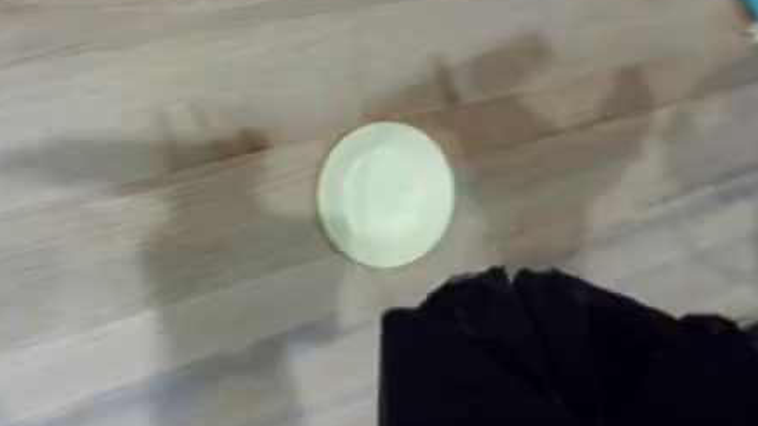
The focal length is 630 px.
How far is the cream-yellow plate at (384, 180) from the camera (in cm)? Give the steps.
Actual span ~ 11.7 cm
Edges: (385, 122), (385, 267)
Apparent span = 267 - 122 = 145 px
Depth = focal length * actual span / apparent span = 630 * 11.7 / 145 = 50.8 cm
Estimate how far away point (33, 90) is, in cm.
42.2
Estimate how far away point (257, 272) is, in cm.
47.7
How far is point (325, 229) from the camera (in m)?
0.49
